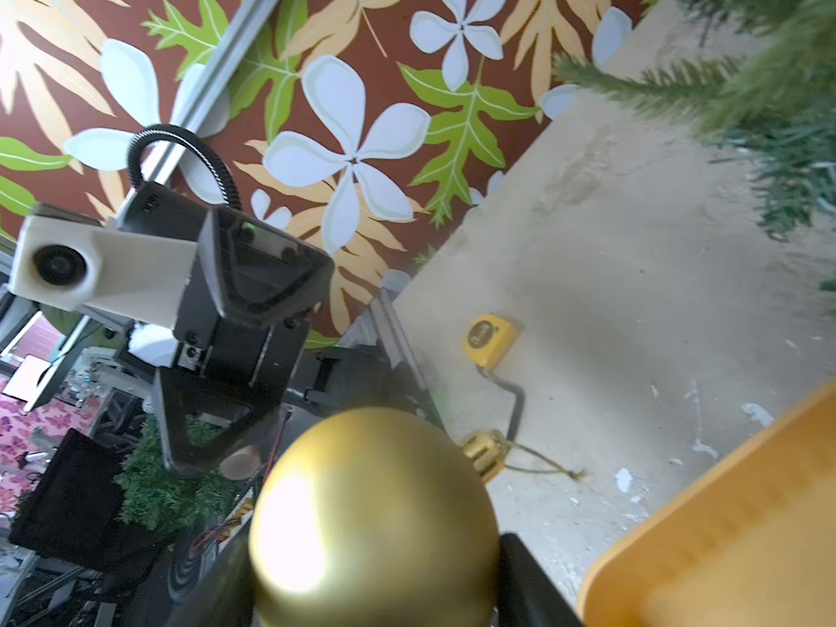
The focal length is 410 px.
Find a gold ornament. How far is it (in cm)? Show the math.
Position in the image: (372, 540)
Endpoints: (250, 551), (498, 551)
Span in the image = 498 - 250 = 248 px
Actual span ≈ 5.2 cm
Distance = focal length × actual span / span in the image = 410 × 5.2 / 248 = 8.6 cm
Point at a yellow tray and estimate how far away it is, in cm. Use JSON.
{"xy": [783, 583], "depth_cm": 23.8}
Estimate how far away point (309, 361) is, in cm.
45.9
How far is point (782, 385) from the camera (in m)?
0.283
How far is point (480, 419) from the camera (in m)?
0.466
